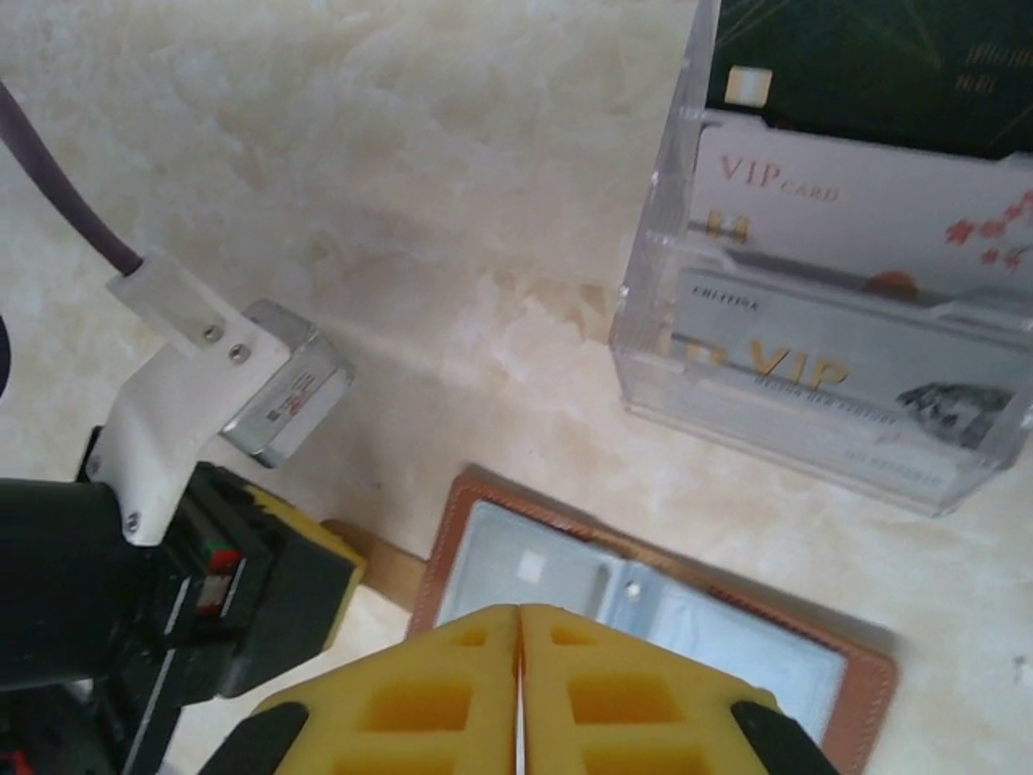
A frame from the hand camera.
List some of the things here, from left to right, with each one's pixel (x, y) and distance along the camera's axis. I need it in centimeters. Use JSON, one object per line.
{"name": "brown leather card wallet", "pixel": [870, 678], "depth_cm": 18.9}
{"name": "clear plastic card holder", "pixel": [912, 402], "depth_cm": 17.5}
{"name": "white VIP card", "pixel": [915, 223], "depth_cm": 15.4}
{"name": "dark green card", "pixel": [954, 76], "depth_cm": 14.6}

